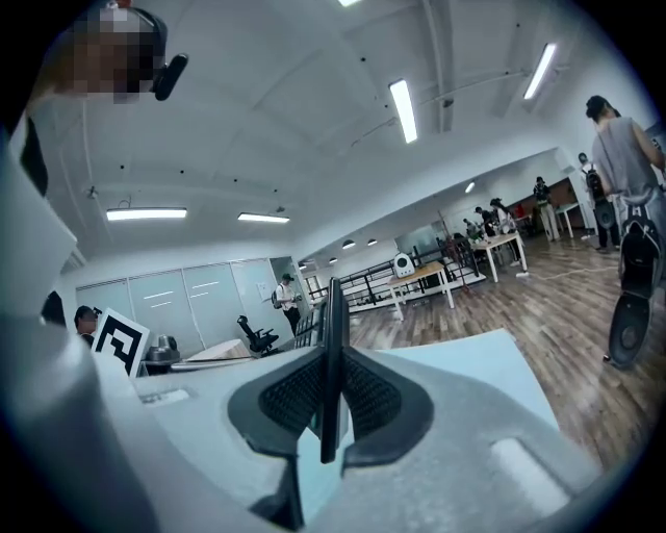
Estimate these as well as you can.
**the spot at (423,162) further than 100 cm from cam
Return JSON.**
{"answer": true}

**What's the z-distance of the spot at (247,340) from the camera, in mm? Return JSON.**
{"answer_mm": 2951}

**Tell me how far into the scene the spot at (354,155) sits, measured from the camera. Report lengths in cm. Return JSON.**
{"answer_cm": 309.0}

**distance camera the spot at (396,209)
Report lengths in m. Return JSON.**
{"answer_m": 3.352}

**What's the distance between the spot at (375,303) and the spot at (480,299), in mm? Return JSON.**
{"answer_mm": 2422}

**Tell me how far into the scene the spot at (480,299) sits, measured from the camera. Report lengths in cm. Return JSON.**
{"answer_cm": 196.4}

